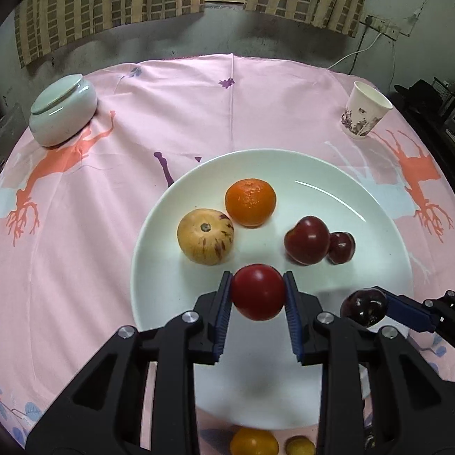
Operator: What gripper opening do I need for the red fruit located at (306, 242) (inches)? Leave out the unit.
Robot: 1.5
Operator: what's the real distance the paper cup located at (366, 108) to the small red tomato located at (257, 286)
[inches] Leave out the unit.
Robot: 11.9
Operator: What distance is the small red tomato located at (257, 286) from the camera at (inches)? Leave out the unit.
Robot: 4.1
